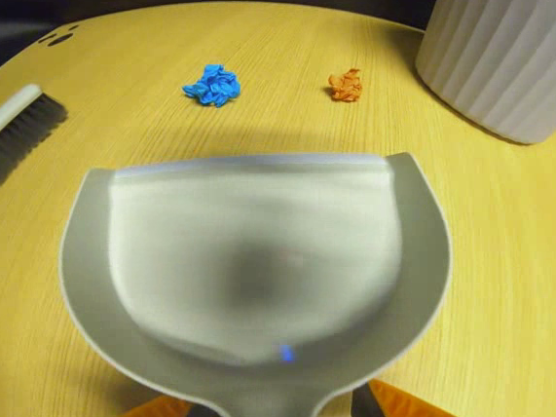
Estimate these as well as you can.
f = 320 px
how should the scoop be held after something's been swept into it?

keep it level so nothing slides out

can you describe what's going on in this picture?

a pale grey scoop that looks like a dustpan is up close over a yellowish wood-look surface. past it are two crumpled scraps, one blue and one orange. a dark-bristled brush pokes in on the left and a white ribbed container stands at the top right.

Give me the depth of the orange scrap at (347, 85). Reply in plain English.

I'd estimate 249 millimetres.

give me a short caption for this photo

a tabletop cleanup about to get started.

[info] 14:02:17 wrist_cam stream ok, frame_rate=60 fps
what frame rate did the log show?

the log shows a frame rate of 60 fps.

